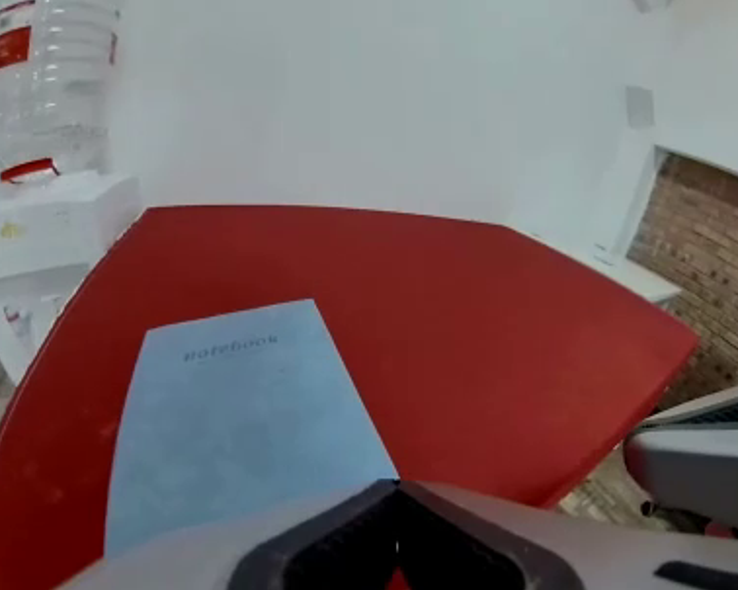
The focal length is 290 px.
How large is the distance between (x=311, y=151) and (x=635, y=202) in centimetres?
168.3

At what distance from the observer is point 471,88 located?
0.810 meters

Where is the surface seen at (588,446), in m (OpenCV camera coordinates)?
(0.178, 0.118, 0.181)

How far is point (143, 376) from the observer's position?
0.174 meters

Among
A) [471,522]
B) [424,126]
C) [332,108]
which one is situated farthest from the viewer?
[424,126]

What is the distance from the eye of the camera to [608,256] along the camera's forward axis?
115.2 cm

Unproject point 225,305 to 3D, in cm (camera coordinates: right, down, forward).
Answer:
(-15.1, 0.9, 29.7)

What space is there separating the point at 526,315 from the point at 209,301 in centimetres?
40.3

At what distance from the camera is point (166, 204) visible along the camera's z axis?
647mm

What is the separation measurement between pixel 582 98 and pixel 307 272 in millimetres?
1396

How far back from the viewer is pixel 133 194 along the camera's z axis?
552mm

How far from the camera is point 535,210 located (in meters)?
1.157

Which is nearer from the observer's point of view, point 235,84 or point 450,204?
point 235,84

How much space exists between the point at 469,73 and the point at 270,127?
0.609 metres

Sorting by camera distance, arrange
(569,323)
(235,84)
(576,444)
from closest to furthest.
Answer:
(576,444), (569,323), (235,84)

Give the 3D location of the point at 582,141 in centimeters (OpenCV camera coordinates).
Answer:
(93.1, -72.4, 108.4)

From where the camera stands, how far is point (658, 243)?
4.019 feet

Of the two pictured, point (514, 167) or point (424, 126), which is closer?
point (424, 126)

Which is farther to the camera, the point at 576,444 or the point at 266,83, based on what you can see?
the point at 266,83

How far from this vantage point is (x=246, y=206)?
713 millimetres

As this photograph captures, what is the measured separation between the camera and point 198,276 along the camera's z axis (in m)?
0.350

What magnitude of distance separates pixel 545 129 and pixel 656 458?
1289 mm

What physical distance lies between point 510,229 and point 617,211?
85.1 centimetres
